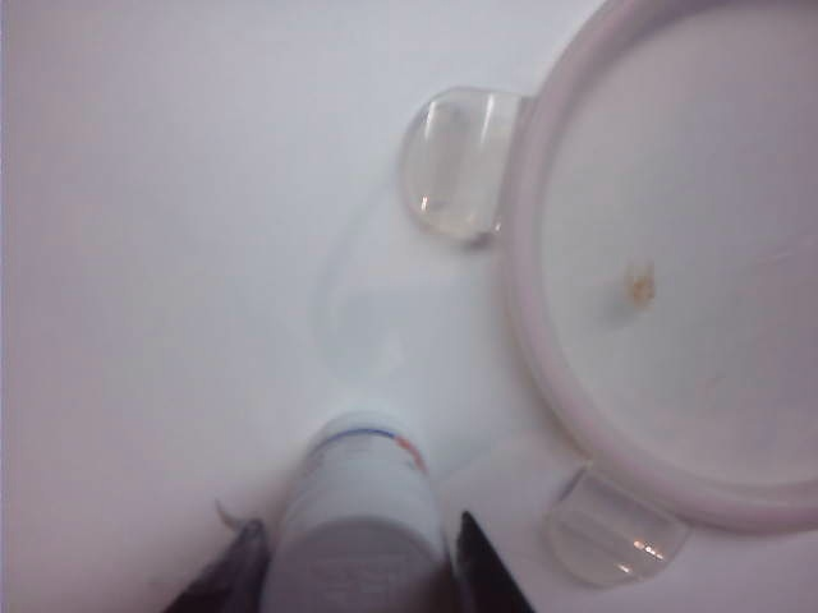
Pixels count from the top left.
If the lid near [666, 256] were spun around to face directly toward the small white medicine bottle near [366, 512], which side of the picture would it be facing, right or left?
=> left
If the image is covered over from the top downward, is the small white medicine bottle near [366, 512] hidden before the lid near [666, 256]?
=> no
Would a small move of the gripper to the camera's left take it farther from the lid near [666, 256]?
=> yes
